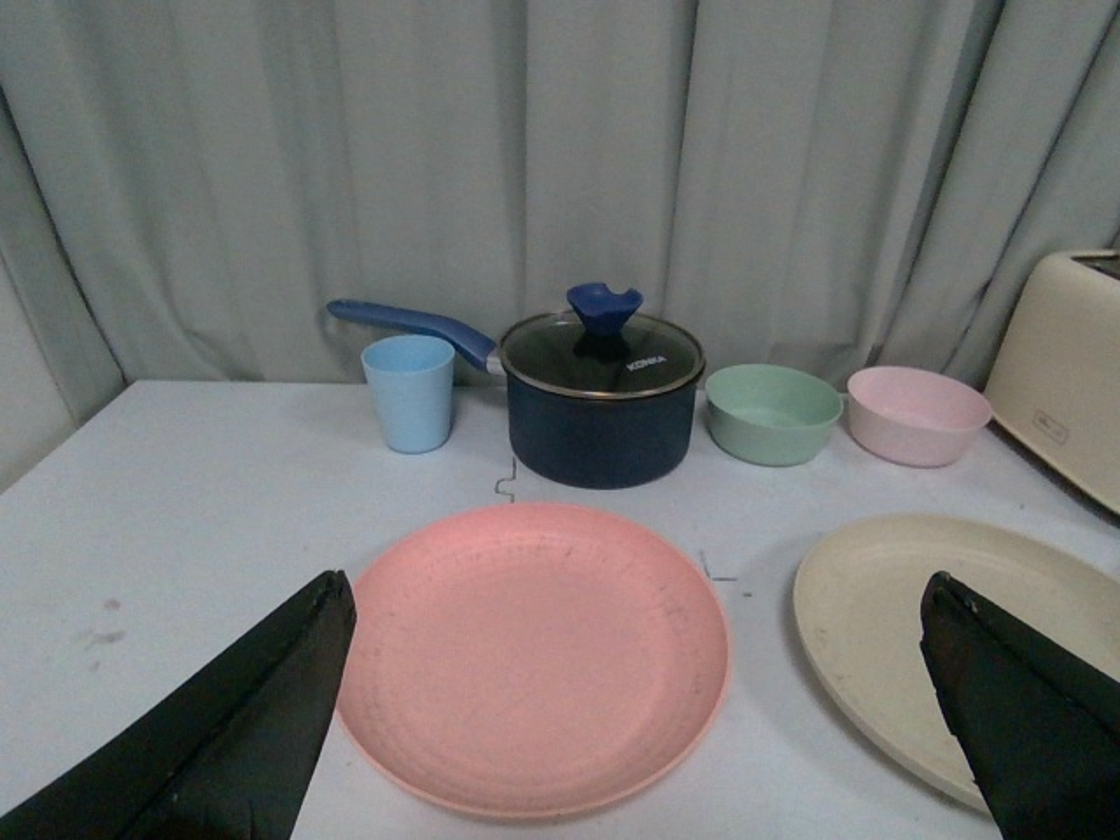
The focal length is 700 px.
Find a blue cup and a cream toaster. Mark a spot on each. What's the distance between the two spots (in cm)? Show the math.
Blue cup: at (410, 368), depth ≈ 61.0 cm
Cream toaster: at (1052, 392), depth ≈ 58.4 cm
Offset across the image ≈ 54.6 cm
Depth offset = 61.0 − 58.4 = 2.6 cm
Distance = √(offset across the image² + depth offset²) = √(54.6² + 2.6²) = 54.7 cm
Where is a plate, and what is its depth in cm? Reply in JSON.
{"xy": [538, 664], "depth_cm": 41.2}
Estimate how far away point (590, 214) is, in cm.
59.0
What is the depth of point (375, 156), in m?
0.560
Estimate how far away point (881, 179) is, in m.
0.580
